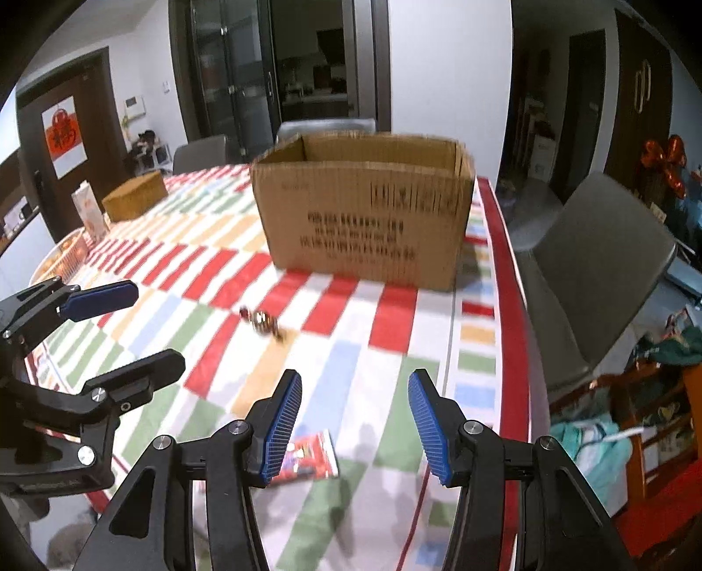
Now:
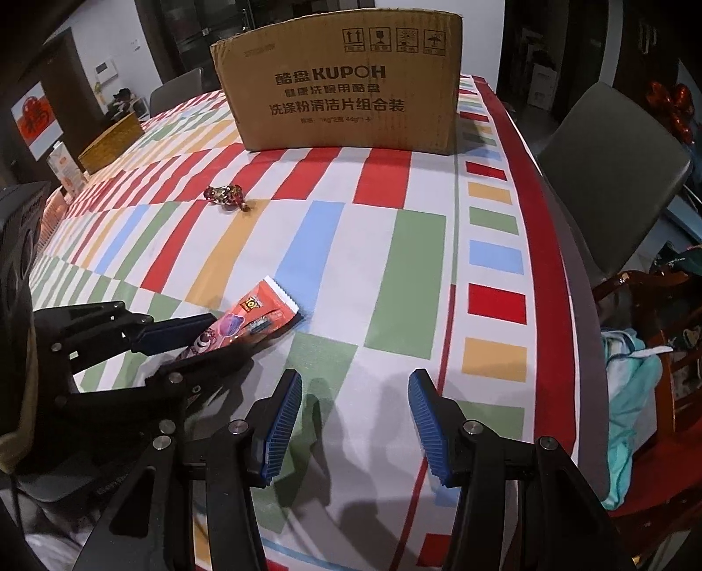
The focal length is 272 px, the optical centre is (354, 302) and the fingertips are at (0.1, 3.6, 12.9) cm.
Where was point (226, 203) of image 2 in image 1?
[261, 327]
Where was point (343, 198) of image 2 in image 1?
[360, 339]
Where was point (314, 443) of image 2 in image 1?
[331, 534]
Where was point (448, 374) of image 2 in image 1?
[431, 485]
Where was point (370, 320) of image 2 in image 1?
[378, 446]
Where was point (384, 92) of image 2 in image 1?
[400, 243]
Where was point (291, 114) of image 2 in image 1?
[318, 248]
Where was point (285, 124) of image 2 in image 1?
[312, 252]
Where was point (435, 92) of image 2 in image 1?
[443, 247]
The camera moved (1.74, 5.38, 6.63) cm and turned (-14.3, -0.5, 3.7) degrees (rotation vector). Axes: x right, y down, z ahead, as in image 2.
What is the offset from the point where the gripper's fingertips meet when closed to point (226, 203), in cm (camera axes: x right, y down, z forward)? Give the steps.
Same point in image 1: (261, 327)
Lens distortion: too large to triangulate
Estimated depth ≈ 21.1 cm
Right of the camera ≈ -11.4 cm
Down from the camera ≈ -8.8 cm
Offset = (right, down, depth) - fingertips = (-11.4, -8.8, 21.1) - (0.1, 3.6, 12.9) = (-11.5, -12.4, 8.2) cm
Would closing now pinch that exact spot? no
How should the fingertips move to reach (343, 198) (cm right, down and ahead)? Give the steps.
Same point in image 1: (360, 339)
Lens distortion: too large to triangulate
Estimated depth ≈ 21.0 cm
Right of the camera ≈ -0.9 cm
Down from the camera ≈ -8.5 cm
Offset = (right, down, depth) - fingertips = (-0.9, -8.5, 21.0) - (0.1, 3.6, 12.9) = (-1.0, -12.1, 8.1) cm
Would closing now pinch that exact spot? no
